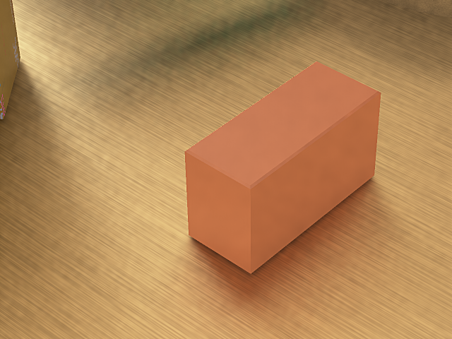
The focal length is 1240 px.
pixel (38, 215) camera range: 595 millimetres
the block at pixel (281, 164) camera range: 540 millimetres
farther object (pixel (82, 152) | pixel (251, 195)): pixel (82, 152)
